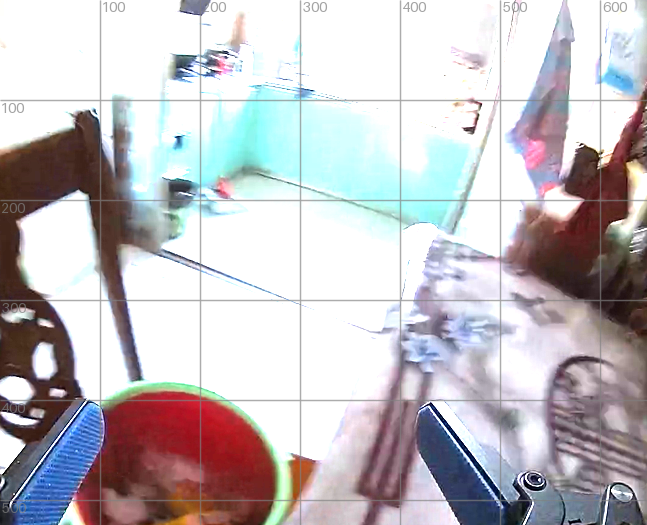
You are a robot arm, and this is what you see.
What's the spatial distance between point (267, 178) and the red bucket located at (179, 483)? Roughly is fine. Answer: About 2.7 metres.
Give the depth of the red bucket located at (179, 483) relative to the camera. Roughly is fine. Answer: About 0.4 metres.
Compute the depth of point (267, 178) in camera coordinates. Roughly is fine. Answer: About 2.9 metres.
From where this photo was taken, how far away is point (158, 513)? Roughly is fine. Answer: About 0.4 metres.
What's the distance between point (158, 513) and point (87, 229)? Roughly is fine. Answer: About 1.4 metres.
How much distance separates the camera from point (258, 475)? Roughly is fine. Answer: About 0.4 metres.
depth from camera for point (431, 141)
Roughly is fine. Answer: About 2.4 metres.
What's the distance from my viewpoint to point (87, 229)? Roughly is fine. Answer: About 1.4 metres.
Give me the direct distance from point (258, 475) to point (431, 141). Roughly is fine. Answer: About 2.5 metres.
